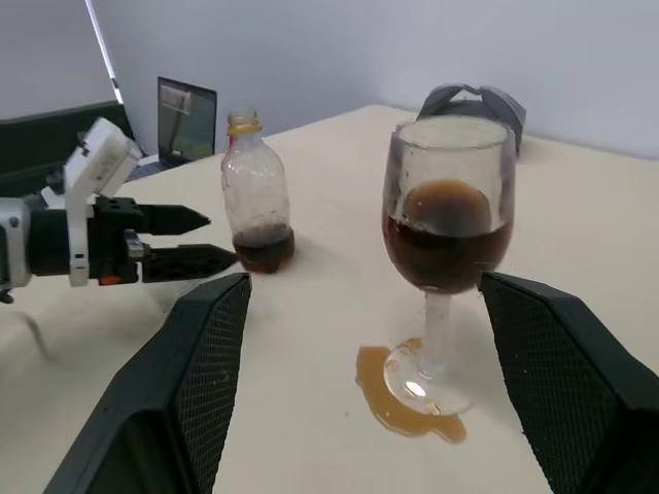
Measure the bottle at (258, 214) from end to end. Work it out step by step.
Real span ≈ 14.0 cm
Opposite edges: (243, 112), (267, 271)
Apparent span = √((267 − 243)² + (271 − 112)²) = 161 px
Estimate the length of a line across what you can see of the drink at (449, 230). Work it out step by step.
Real span ≈ 5.6 cm
Opposite edges: (399, 272), (487, 200)
Apparent span = √((487 − 399)² + (272 − 200)²) = 114 px
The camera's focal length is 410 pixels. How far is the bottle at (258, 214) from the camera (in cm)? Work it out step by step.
Distance from the camera = focal length × real span / apparent span = 410 × 14.0 / 161 = 35.7 cm
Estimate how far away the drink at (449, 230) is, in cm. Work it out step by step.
Distance from the camera = focal length × real span / apparent span = 410 × 5.6 / 114 = 20.1 cm
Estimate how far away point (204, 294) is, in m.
0.081
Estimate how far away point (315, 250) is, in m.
0.398
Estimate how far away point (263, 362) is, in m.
0.282
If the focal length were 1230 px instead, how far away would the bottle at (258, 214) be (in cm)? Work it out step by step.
Distance from the camera = focal length × real span / apparent span = 1230 × 14.0 / 161 = 107.0 cm
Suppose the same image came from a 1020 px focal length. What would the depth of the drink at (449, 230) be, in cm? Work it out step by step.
Distance from the camera = focal length × real span / apparent span = 1020 × 5.6 / 114 = 50.1 cm
